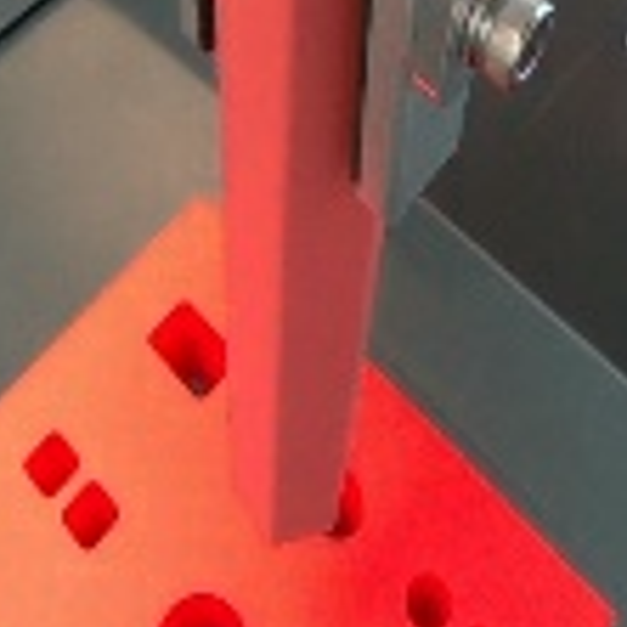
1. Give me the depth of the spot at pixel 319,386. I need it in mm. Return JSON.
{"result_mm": 186}
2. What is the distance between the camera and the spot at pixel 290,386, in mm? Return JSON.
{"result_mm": 180}
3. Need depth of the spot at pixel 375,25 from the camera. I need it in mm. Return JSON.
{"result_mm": 117}
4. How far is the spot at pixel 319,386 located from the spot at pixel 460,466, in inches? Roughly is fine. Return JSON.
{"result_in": 8}
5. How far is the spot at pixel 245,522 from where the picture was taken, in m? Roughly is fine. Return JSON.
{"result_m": 0.35}
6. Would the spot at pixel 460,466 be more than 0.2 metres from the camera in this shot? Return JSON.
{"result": true}
